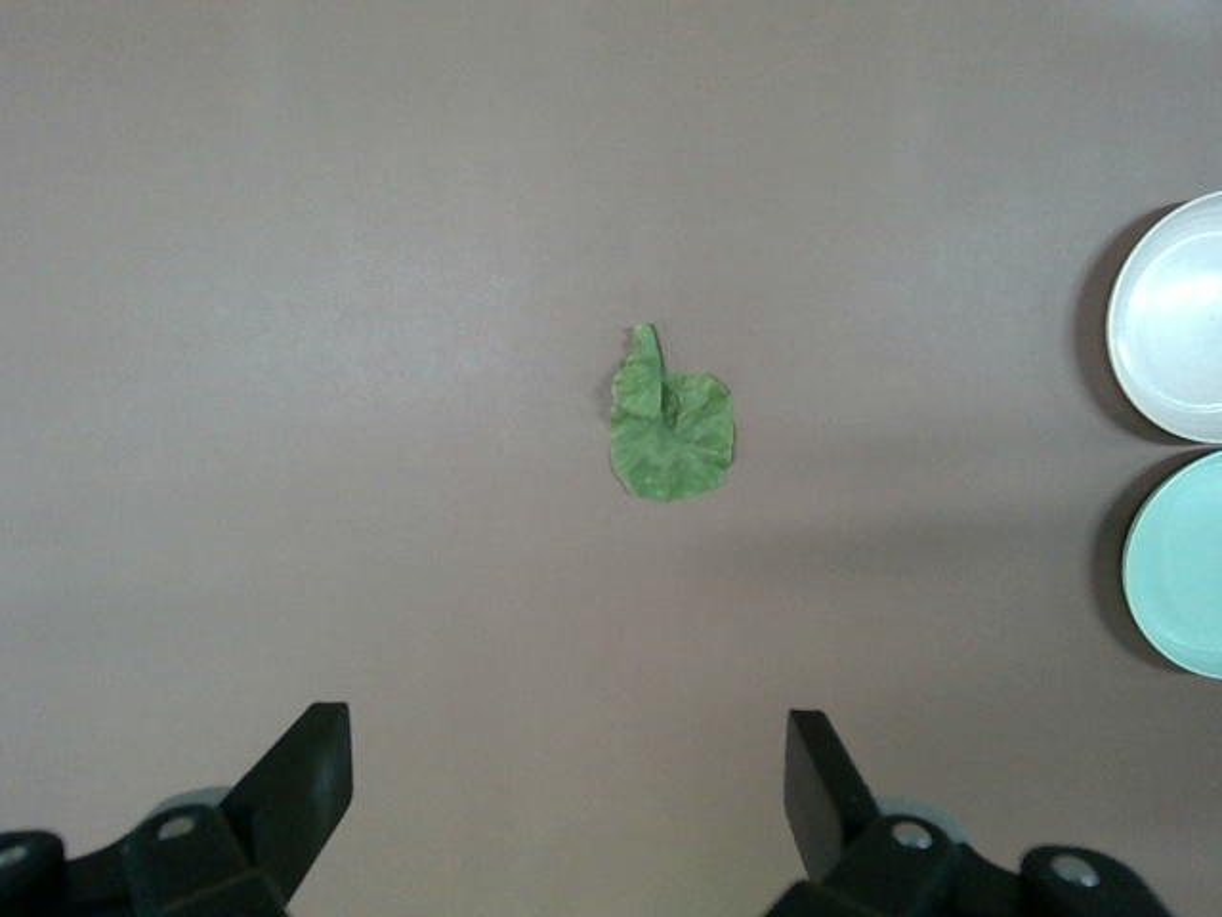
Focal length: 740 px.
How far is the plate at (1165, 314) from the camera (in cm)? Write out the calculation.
True size ≈ 16.8 cm
Opposite edges: (1164, 216), (1164, 428)
Size in the image = 428 − 216 = 212 px
Distance = focal length × true size ÷ size in the image = 740 × 16.8 ÷ 212 = 58.6 cm
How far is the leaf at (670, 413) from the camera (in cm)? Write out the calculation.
True size ≈ 9.8 cm
Opposite edges: (611, 413), (730, 413)
Size in the image = 730 − 611 = 119 px
Distance = focal length × true size ÷ size in the image = 740 × 9.8 ÷ 119 = 60.9 cm
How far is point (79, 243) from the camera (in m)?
0.614
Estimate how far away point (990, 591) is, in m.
0.636
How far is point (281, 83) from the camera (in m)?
0.595
